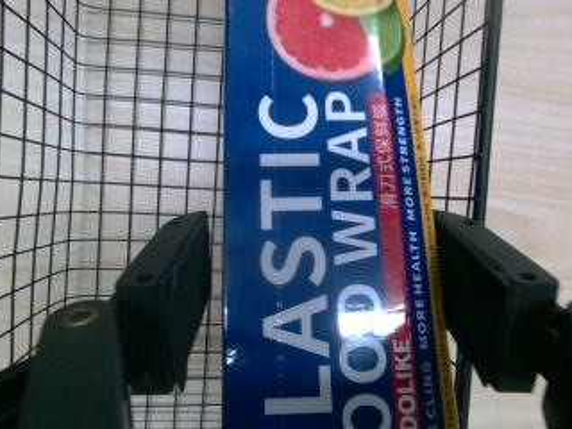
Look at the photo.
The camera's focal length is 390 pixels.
Which of these two is further from the camera: pixel (260, 324), pixel (61, 274)? Return JSON.
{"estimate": "pixel (61, 274)"}
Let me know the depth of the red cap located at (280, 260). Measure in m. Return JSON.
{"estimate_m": null}
Camera distance of the blue plastic wrap box located at (322, 222) in m? Return JSON.
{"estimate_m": 0.075}
